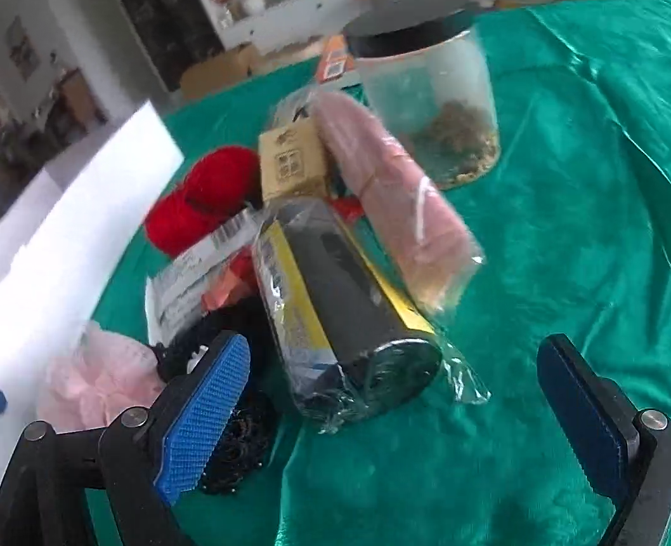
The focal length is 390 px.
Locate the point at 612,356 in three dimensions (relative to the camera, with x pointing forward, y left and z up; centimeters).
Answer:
(14.9, -12.8, -4.4)

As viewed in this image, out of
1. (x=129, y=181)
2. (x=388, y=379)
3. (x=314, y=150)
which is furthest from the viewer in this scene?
(x=129, y=181)

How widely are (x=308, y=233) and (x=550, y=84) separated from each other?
0.939ft

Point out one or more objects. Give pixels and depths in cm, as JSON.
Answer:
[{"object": "wrapped roll", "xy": [336, 310], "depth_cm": 16.2}]

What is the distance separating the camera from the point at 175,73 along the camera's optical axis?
3.006 meters

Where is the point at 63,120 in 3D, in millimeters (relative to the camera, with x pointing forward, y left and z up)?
(3226, 2999, 1485)

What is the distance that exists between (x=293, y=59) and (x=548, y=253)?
8.610ft

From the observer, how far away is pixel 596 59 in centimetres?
29.9

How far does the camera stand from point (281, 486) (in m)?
0.180

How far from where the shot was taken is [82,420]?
173mm

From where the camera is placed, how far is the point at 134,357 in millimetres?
208

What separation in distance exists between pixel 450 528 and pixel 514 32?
53.1 cm

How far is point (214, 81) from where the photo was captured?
2666 millimetres

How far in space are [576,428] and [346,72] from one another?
1.528 ft

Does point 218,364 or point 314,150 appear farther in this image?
point 314,150

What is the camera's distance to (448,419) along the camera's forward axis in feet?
0.557

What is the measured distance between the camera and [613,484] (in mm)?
56

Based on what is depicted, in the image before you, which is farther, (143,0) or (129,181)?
(143,0)
